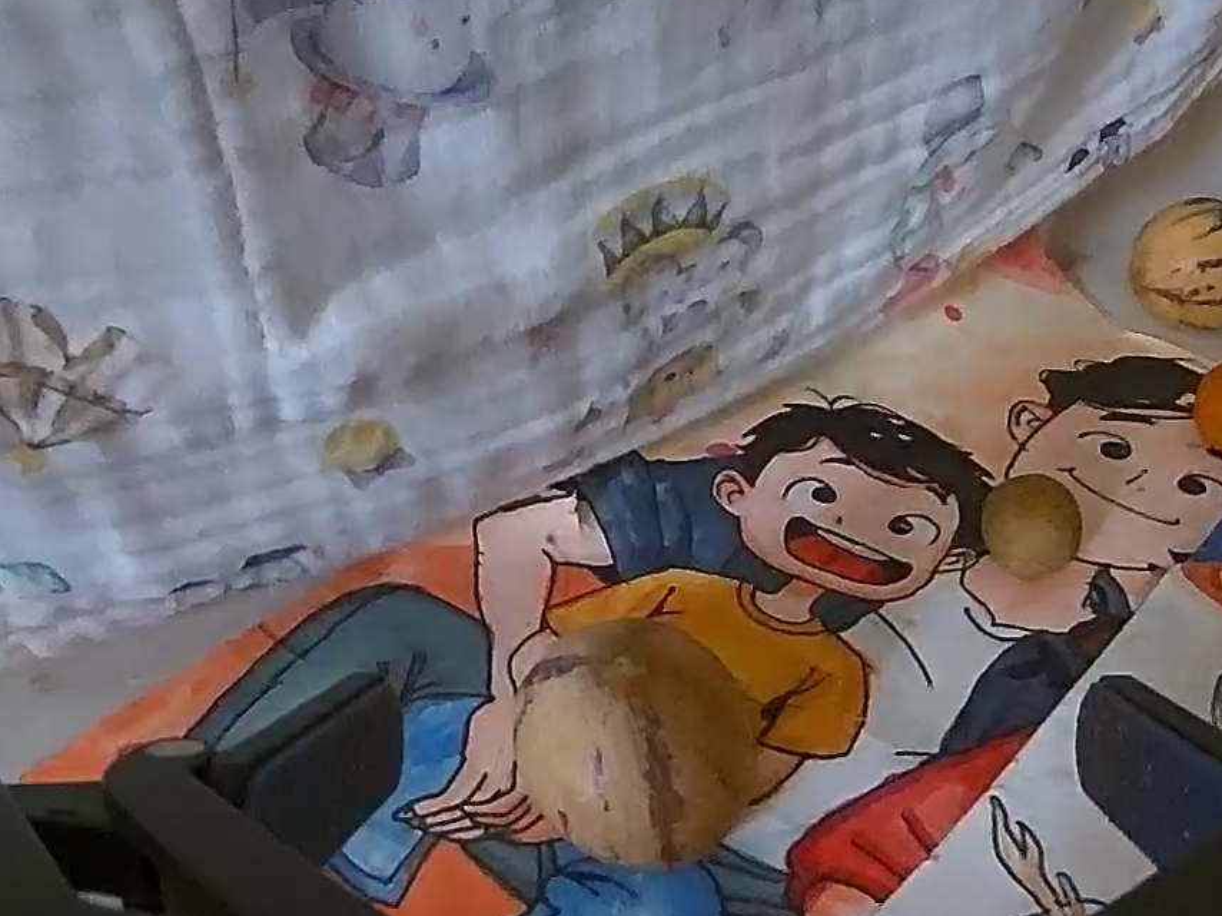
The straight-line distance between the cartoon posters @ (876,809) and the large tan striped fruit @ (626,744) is 6 cm.
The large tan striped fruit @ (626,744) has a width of 5 cm.
